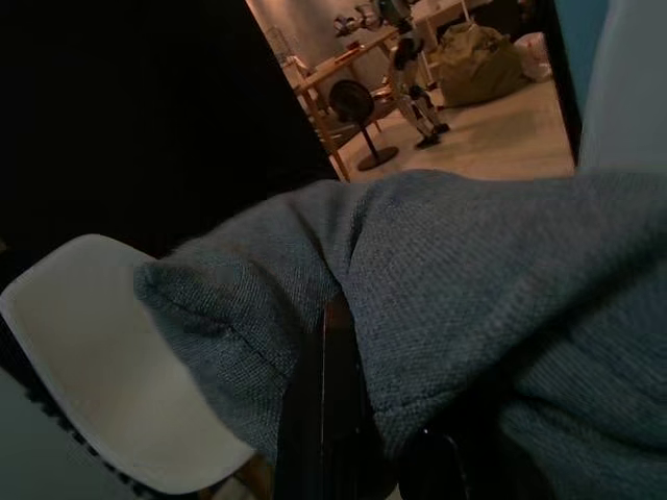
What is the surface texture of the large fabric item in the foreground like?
It has a fine, ribbed or woven texture.

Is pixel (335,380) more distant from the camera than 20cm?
nope

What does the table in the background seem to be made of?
Light brown wood

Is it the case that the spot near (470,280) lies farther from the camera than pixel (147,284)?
nope

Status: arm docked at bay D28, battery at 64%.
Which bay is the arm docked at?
Bay D28

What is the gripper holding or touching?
It seems to be holding a piece of blue-grey cloth.

